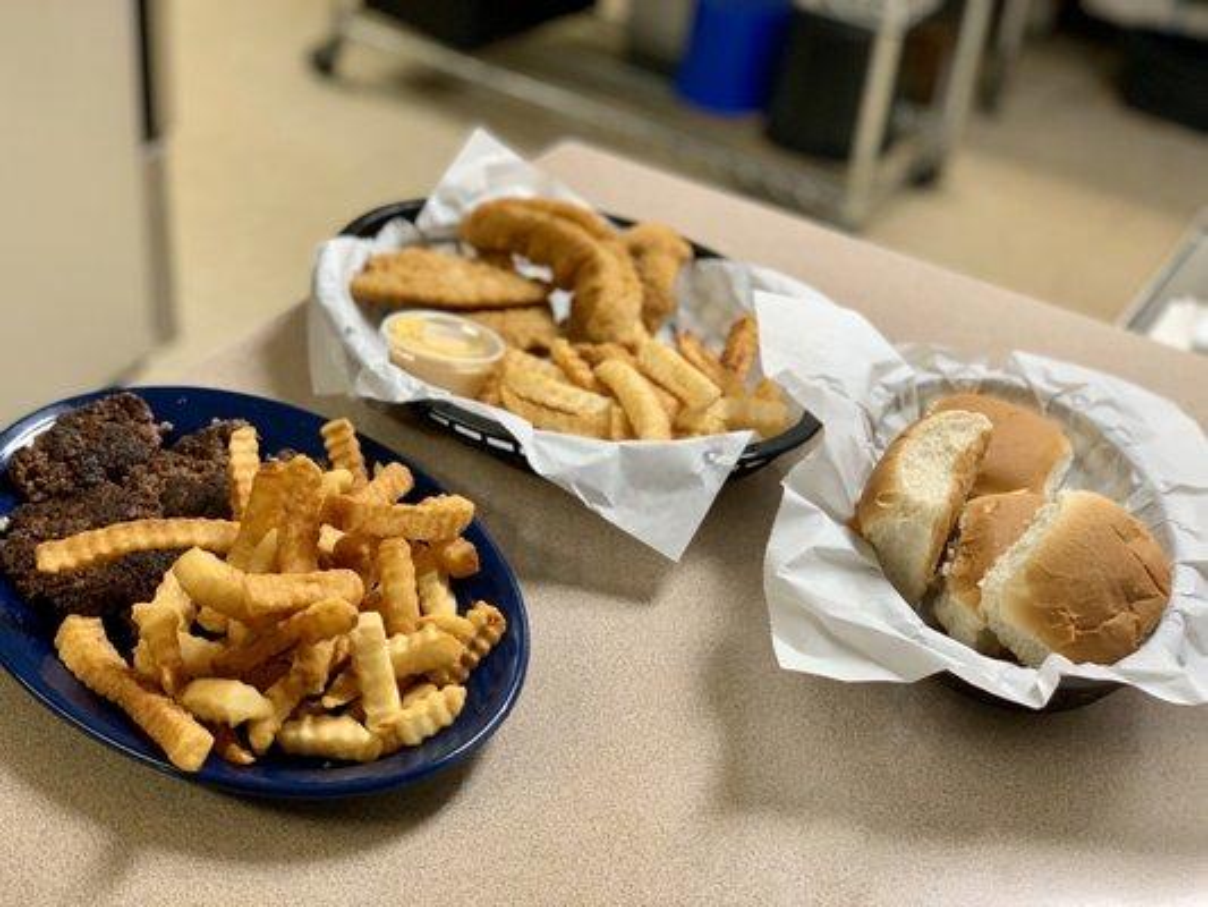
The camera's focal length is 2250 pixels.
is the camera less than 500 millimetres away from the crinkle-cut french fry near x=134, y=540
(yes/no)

No.

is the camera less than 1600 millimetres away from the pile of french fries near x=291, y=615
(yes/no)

Yes.

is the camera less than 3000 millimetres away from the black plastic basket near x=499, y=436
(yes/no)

Yes.

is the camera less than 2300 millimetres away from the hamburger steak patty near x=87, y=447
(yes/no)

Yes.

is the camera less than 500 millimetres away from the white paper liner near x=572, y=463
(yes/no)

No.

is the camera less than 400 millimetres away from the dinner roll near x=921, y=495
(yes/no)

No.

